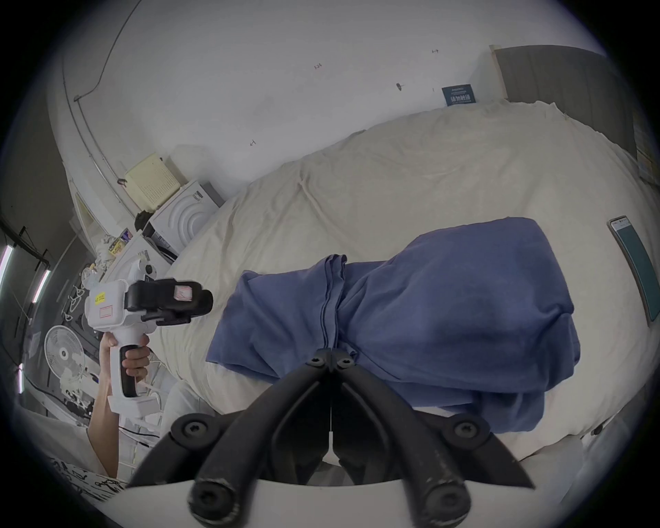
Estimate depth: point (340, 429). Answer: About 7.5 centimetres.
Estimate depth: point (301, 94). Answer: About 82.1 centimetres.
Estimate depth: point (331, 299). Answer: About 19.6 centimetres.
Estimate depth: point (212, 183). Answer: About 142.3 centimetres.
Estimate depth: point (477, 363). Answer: About 9.9 centimetres.
